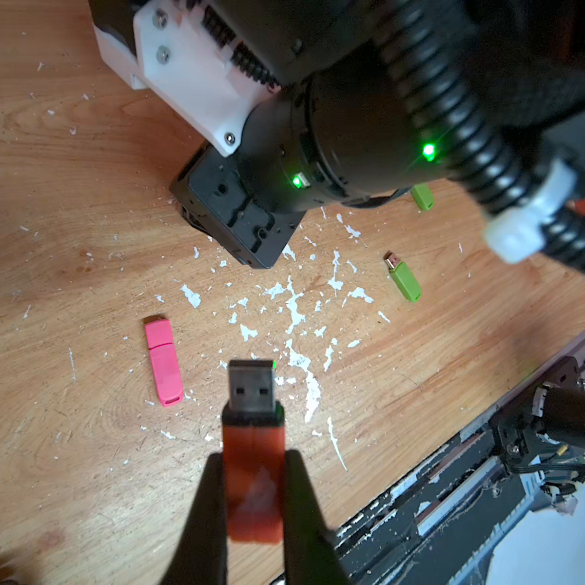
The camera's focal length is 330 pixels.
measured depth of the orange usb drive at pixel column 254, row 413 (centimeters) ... 8.4
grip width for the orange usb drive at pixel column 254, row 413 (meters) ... 0.016
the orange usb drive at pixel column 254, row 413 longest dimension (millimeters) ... 43
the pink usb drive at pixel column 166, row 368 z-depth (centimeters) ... 24.3
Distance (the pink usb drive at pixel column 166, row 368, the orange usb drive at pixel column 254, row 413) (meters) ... 0.175
